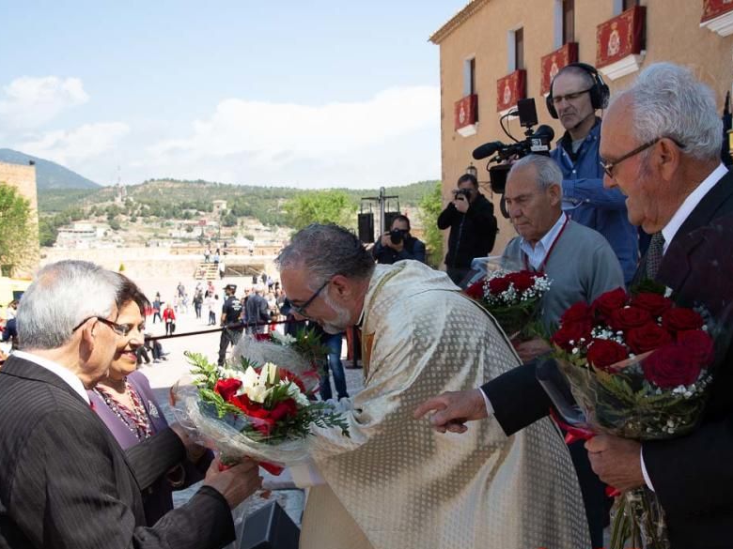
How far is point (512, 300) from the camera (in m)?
3.385
